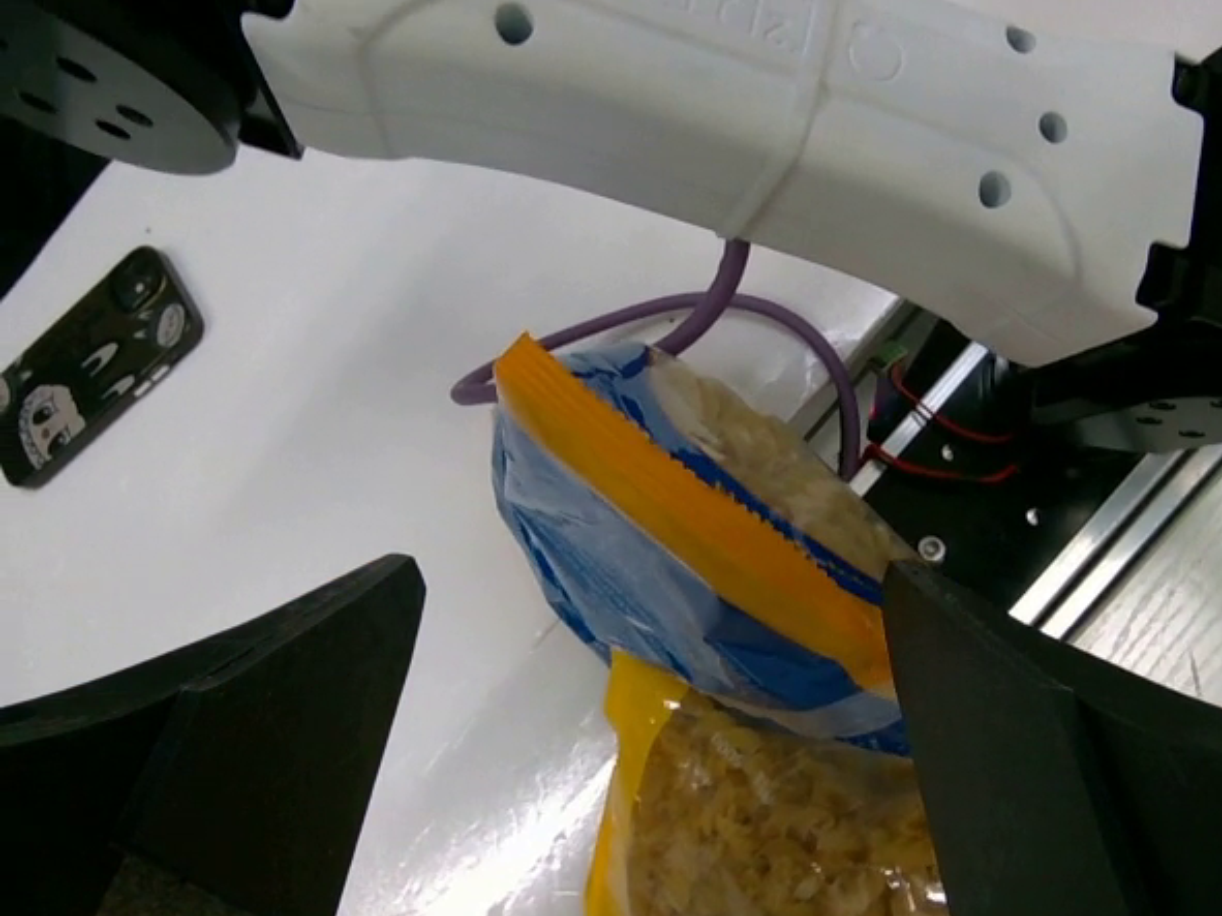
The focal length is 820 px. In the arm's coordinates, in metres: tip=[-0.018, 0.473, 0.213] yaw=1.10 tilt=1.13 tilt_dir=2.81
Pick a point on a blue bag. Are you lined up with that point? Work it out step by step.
Blue bag: pixel (666, 524)
Where the gripper would land, going straight down: (680, 587)
Error right in the picture ≈ 0.002 m
Error up in the picture ≈ 0.010 m
Picture right, in the arm's axes = (cos(yaw), sin(yaw)) = (cos(1.10), sin(1.10)) = (0.454, 0.891)
Picture up, in the arm's axes = (-sin(yaw), cos(yaw)) = (-0.891, 0.454)
Move = error right · picture right + error up · picture up = 0.002 · (0.454, 0.891) + 0.010 · (-0.891, 0.454) = (-0.008, 0.006) m
Goal = tip + move = (-0.018, 0.473) + (-0.008, 0.006) = (-0.026, 0.479) m
Distance to move = √((-0.008)² + 0.006²) = 0.010 m
Lined up (within 0.02 m)? 0.010 < 0.02, so yes
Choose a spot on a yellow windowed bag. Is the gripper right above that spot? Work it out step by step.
Yellow windowed bag: pixel (797, 861)
Where the gripper would land, going straight down: (680, 587)
Error right in the picture ≈ 0.006 m
Error up in the picture ≈ -0.076 m
Picture right, in the arm's axes = (cos(yaw), sin(yaw)) = (cos(1.10), sin(1.10)) = (0.454, 0.891)
Picture up, in the arm's axes = (-sin(yaw), cos(yaw)) = (-0.891, 0.454)
Move = error right · picture right + error up · picture up = 0.006 · (0.454, 0.891) + (-0.076) · (-0.891, 0.454) = (0.070, -0.029) m
Goal = tip + move = (-0.018, 0.473) + (0.070, -0.029) = (0.052, 0.444) m
Distance to move = √(0.070² + (-0.029)²) = 0.076 m
Lined up (within 0.02 m)? 0.076 ≥ 0.02, so no
